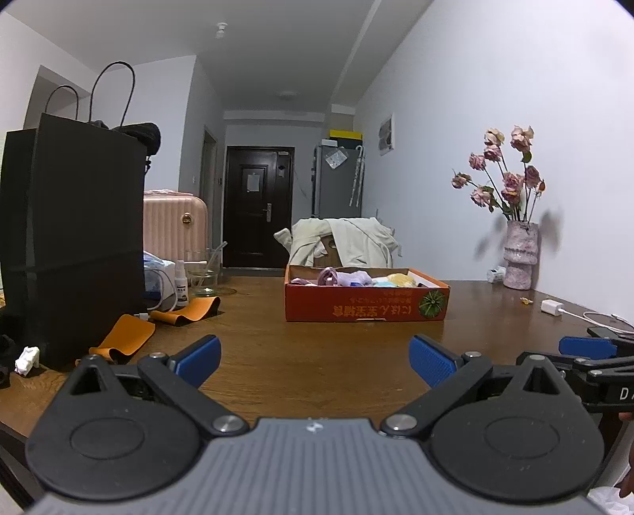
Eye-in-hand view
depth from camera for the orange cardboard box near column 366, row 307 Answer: The camera is 53.9cm from the orange cardboard box near column 366, row 307.
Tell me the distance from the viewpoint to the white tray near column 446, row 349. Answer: I don't see any white tray in this image.
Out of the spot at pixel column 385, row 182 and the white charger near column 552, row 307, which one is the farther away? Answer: Farther: the spot at pixel column 385, row 182
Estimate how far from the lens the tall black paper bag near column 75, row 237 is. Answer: That's 29.7cm.
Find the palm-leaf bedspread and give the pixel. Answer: I don't see a palm-leaf bedspread.
